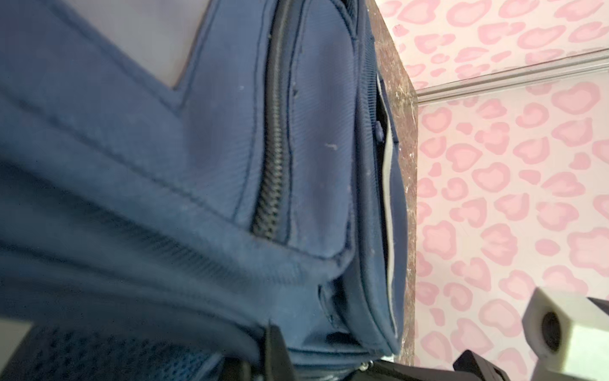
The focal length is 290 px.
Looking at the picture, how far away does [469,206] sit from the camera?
2.658 ft

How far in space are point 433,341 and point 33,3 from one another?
0.904 meters

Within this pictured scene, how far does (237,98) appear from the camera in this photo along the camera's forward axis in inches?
2.88

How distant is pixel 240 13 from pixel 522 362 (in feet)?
2.858

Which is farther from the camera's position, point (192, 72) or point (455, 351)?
point (455, 351)

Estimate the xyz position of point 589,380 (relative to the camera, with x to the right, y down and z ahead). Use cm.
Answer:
(13.0, 8.2, 16.4)

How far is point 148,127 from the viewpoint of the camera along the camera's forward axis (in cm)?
5.2

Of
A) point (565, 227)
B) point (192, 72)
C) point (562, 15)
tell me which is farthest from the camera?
point (565, 227)

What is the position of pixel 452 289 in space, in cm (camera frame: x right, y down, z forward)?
(35.3, 22.6, 79.1)

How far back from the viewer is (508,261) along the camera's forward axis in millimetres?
755

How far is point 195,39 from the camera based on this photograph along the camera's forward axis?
2.66 inches

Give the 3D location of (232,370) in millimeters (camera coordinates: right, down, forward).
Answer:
(-18, 41, 70)

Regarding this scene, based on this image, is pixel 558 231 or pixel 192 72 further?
pixel 558 231

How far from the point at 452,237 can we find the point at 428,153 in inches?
8.78

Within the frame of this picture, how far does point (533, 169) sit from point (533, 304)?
0.705 metres

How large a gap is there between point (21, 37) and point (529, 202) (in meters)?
0.906

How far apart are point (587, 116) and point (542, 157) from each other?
0.111 metres

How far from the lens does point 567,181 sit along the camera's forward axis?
2.418ft

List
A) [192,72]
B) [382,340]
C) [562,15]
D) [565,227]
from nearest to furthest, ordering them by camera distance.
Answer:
1. [192,72]
2. [382,340]
3. [562,15]
4. [565,227]

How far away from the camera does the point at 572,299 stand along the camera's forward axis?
0.587 ft

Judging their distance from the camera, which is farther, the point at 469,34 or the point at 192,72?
the point at 469,34

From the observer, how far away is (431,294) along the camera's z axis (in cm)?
80.8

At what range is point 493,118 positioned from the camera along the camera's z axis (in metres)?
0.824
